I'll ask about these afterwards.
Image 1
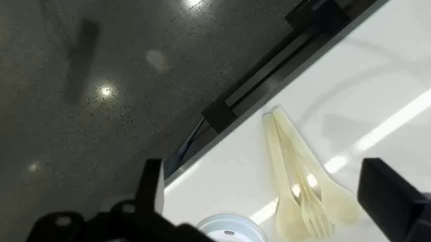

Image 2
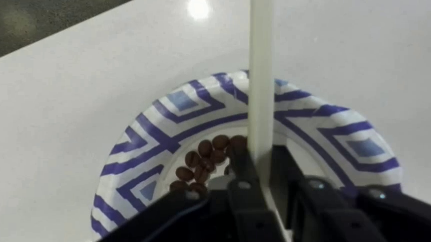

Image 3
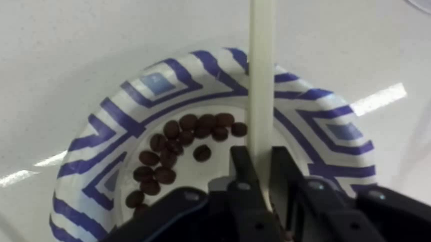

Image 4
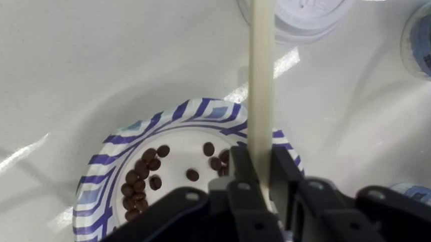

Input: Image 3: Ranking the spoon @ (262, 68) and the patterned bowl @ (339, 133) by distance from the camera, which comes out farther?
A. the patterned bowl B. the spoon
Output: A
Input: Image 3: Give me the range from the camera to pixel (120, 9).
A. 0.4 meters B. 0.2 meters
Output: B
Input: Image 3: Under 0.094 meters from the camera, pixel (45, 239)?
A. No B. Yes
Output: A
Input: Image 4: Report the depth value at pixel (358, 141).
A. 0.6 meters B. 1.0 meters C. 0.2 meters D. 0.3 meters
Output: D
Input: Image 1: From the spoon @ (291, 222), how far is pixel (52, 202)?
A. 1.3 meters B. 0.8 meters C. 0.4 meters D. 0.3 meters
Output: A
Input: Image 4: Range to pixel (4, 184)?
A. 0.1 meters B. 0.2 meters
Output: B
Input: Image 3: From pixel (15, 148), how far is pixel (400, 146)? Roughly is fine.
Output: 0.2 meters
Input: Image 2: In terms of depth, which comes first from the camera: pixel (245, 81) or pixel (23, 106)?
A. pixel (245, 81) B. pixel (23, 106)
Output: A
